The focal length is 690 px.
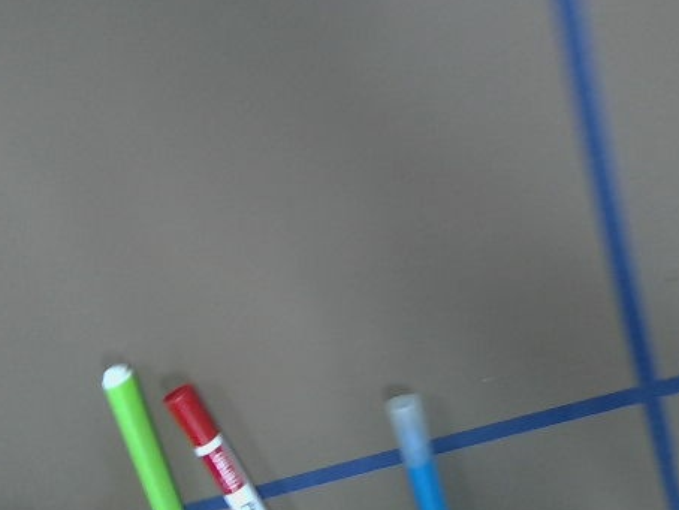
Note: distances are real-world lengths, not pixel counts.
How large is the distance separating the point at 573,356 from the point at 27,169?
0.32 meters

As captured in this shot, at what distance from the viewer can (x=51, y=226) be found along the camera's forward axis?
395 millimetres

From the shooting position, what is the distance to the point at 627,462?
400 mm

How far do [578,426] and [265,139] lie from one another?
241mm

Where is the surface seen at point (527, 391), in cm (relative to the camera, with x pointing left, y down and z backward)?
(-10.8, 7.8, -39.3)

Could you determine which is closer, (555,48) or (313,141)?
(555,48)

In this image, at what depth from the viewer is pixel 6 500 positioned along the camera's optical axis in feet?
1.53

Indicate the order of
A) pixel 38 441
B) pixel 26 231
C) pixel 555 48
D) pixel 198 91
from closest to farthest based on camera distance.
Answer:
pixel 555 48 < pixel 198 91 < pixel 26 231 < pixel 38 441

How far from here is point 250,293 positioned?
0.39 meters

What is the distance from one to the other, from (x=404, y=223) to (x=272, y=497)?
0.656ft

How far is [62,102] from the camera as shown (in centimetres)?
36.9

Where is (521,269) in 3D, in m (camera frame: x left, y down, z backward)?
(-0.098, 0.008, -0.369)

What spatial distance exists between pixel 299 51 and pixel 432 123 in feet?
0.25

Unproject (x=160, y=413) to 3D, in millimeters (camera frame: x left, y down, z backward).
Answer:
(109, 97, -428)

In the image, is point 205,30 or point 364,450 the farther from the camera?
point 364,450

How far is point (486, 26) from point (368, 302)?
0.519ft

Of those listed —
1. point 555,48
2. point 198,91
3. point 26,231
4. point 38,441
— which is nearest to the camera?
point 555,48

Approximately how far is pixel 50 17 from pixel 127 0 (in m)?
0.04

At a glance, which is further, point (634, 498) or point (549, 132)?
point (634, 498)

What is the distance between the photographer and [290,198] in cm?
37.1

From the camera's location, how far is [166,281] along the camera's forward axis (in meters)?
0.40

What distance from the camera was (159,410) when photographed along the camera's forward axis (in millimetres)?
428

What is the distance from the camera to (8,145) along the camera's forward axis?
382mm
